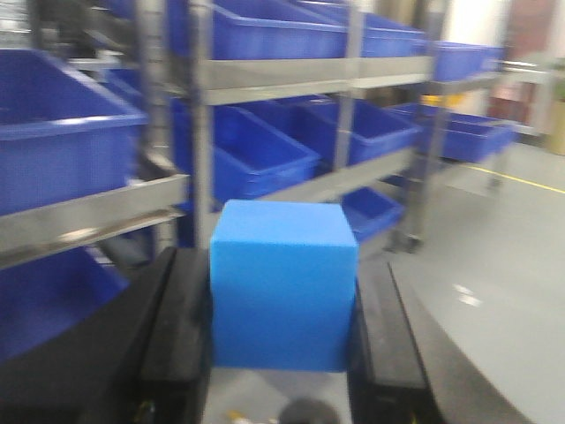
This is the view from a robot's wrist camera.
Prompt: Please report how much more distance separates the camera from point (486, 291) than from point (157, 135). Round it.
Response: approximately 48 inches

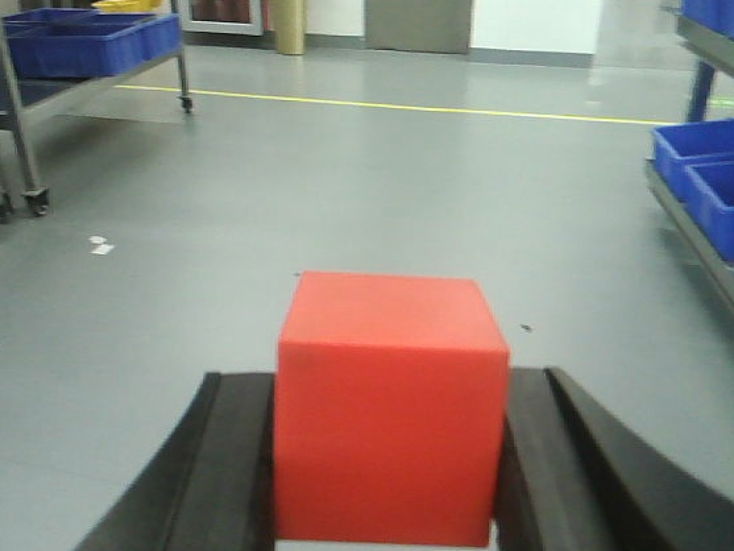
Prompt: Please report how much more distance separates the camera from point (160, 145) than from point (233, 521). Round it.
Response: approximately 120 inches

